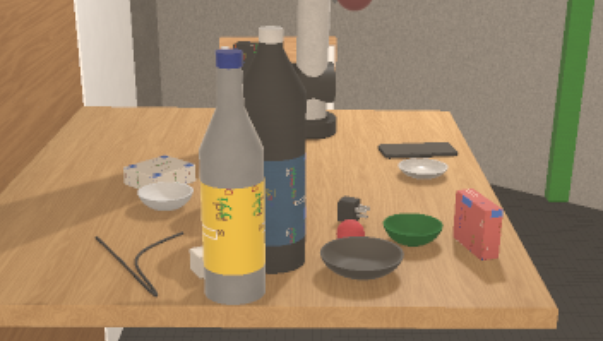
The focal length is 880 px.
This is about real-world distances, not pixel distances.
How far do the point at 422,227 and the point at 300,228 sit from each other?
0.216 m

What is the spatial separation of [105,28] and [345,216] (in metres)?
1.582

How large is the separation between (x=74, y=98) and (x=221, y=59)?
3.174 ft

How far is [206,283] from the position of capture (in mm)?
1081

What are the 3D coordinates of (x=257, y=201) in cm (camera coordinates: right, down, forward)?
(-5.1, 3.7, 104.1)

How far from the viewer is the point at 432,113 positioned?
1915mm

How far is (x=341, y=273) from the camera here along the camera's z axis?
3.652 ft

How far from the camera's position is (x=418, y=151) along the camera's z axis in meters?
1.631

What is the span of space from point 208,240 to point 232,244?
0.106 ft

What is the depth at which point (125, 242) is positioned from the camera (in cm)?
124.7

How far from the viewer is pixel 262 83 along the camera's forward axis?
42.54 inches

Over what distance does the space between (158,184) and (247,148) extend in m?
0.425

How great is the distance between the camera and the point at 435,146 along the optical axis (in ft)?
5.453

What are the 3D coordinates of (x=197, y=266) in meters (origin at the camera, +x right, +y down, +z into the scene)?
(-0.133, 0.124, 1.134)

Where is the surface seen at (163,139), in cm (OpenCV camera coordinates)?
(-26.5, -5.8, 171.7)

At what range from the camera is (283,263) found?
1.149m

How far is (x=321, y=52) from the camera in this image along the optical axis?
66.18 inches
